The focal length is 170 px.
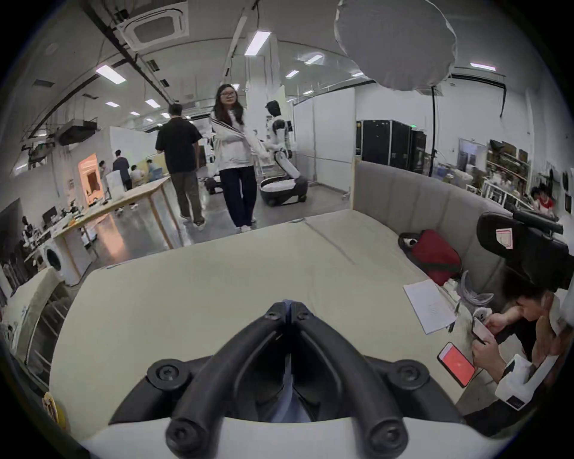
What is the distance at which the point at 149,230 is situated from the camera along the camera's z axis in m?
2.297

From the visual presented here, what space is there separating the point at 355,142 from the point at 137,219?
4554 mm

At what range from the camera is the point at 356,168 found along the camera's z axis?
1.013 meters

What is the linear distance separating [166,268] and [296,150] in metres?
3.466

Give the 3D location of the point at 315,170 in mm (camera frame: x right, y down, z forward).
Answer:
(567, -1218, 3284)

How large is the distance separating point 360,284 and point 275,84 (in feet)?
20.365

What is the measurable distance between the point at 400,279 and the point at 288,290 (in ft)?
1.436

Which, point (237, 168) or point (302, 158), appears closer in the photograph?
point (237, 168)

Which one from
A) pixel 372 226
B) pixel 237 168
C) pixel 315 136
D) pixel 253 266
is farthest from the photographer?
pixel 315 136

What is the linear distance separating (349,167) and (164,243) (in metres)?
2.949

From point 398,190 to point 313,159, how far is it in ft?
9.106

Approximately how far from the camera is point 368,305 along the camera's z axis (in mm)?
481

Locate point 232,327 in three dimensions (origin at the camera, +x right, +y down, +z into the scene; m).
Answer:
(-0.166, 0.298, 0.446)

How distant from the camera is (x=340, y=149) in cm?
249.8

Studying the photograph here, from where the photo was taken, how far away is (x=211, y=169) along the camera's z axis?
10.722ft

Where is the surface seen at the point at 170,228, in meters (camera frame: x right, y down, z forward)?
(-1.838, -0.031, 2.283)

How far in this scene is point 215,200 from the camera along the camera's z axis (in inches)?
125.10

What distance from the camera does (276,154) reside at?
2.272 m

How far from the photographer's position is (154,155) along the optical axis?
4890mm

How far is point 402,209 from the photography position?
74.0cm

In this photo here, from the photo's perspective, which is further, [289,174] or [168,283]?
[289,174]

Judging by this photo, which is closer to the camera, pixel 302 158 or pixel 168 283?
pixel 168 283

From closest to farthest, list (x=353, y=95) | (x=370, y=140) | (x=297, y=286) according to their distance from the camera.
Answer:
(x=297, y=286)
(x=353, y=95)
(x=370, y=140)
